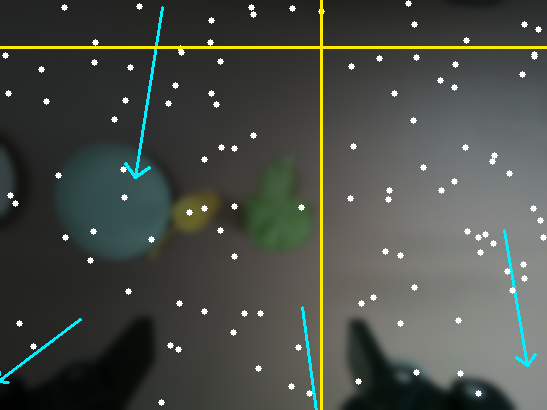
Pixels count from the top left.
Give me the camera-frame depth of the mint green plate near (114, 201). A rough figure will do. About 58 cm.
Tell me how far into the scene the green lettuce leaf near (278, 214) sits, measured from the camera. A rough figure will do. About 57 cm.
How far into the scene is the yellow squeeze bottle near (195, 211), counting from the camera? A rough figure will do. About 43 cm.
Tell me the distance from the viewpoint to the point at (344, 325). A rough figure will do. About 62 cm.
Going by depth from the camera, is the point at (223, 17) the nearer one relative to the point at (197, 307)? Yep.
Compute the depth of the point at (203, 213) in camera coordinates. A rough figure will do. About 44 cm.
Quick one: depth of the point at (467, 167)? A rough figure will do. About 57 cm.
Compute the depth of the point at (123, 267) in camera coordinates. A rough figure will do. About 61 cm.
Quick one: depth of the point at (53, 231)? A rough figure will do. About 60 cm.
